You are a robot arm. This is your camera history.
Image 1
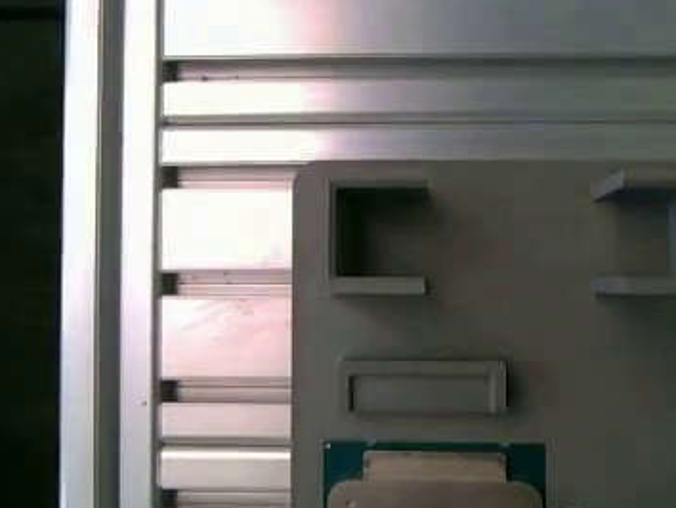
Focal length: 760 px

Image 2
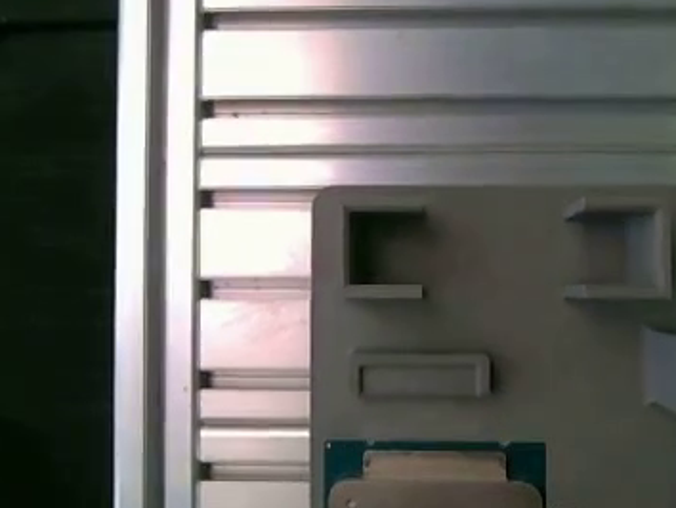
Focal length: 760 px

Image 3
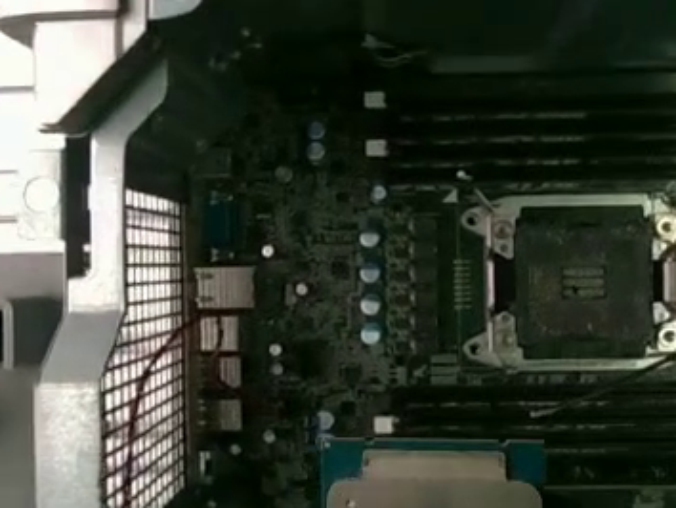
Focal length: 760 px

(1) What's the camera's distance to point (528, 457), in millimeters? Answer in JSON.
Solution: {"value_mm": 156}
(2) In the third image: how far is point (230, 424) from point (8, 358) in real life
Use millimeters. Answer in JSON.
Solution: {"value_mm": 95}
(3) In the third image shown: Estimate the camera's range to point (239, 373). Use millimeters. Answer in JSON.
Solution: {"value_mm": 318}
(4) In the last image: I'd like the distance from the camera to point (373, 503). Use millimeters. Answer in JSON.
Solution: {"value_mm": 150}
